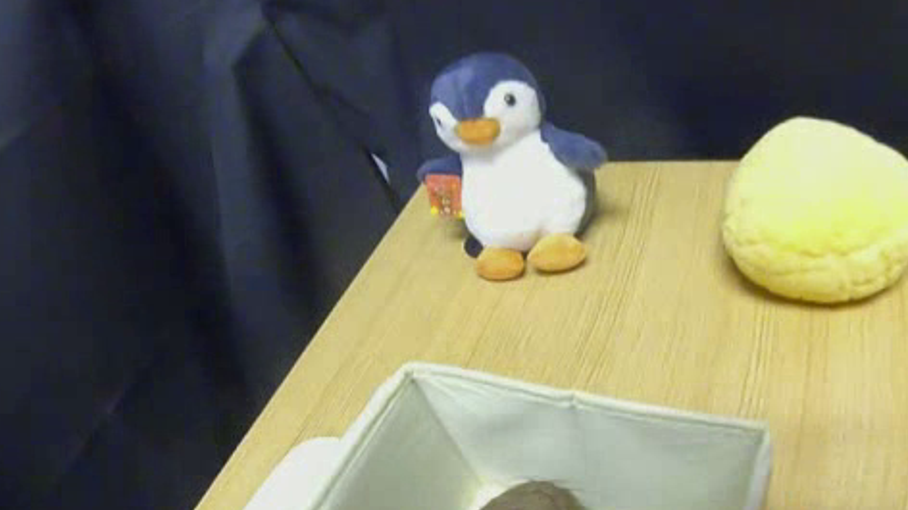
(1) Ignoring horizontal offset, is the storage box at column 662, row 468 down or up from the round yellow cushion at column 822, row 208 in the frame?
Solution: Down
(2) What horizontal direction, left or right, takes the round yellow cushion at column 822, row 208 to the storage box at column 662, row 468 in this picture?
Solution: Left
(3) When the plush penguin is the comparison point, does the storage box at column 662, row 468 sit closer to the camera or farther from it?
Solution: Closer
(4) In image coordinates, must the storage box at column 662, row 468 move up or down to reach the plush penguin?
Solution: Up
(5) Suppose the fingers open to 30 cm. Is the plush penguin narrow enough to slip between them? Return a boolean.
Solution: True
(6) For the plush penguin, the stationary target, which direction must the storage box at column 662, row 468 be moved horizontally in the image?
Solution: Left
